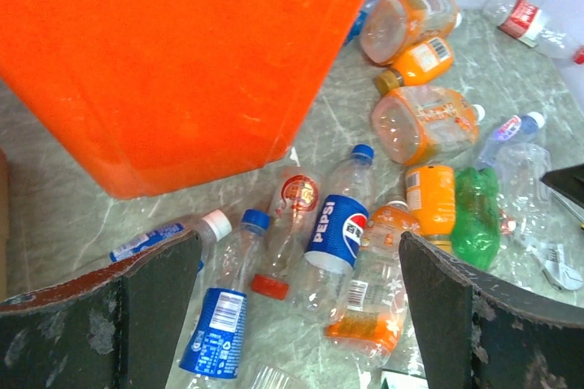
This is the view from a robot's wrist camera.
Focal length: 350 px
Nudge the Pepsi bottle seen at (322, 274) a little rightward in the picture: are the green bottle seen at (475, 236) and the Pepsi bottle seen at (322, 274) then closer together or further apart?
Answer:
closer together
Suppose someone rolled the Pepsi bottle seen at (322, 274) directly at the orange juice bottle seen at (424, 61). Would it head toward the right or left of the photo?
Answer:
right
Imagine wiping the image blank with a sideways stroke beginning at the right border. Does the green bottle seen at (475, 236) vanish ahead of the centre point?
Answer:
yes
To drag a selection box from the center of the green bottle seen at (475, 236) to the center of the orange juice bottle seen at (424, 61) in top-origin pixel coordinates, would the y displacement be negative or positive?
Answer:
negative
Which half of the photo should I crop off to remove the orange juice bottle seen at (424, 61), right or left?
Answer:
right
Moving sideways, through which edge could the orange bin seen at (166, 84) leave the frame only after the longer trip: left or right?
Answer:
right
